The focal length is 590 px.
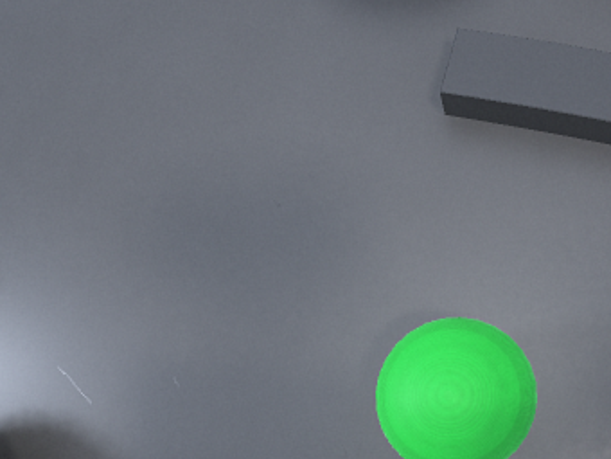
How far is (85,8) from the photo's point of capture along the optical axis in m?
0.371

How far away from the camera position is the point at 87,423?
274mm

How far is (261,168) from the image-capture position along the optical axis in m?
0.283

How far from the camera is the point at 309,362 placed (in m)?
0.246

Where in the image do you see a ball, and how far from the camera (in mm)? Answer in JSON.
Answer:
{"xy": [457, 396], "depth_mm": 169}

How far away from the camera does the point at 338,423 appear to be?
0.235 metres
